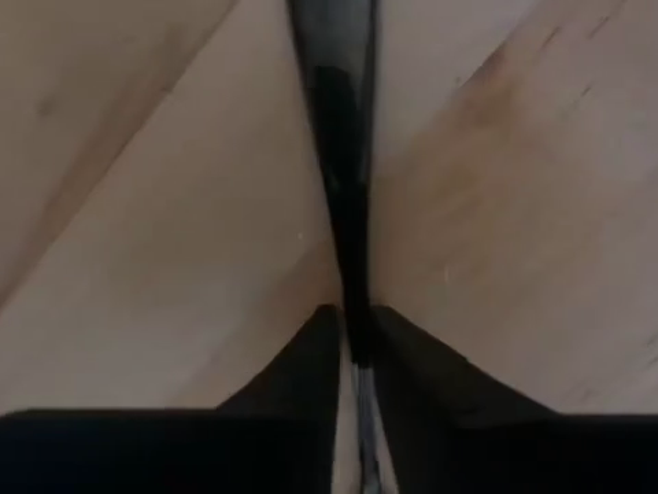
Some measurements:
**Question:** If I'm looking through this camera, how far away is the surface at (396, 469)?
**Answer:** 3.2 in

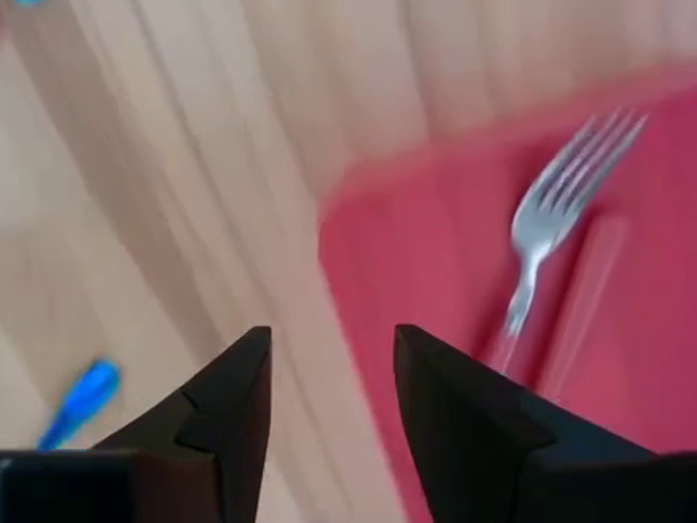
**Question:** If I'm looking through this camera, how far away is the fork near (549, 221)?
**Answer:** 8.9 in

